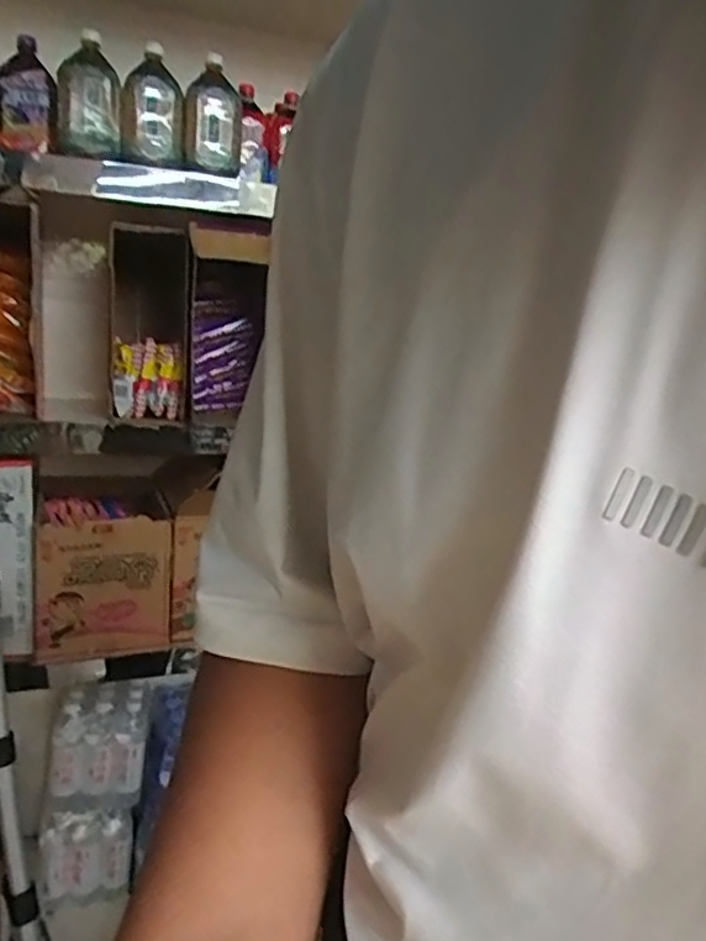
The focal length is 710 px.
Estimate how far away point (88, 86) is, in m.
1.10
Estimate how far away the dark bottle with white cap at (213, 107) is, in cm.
121.5
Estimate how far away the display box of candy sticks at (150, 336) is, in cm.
121.9
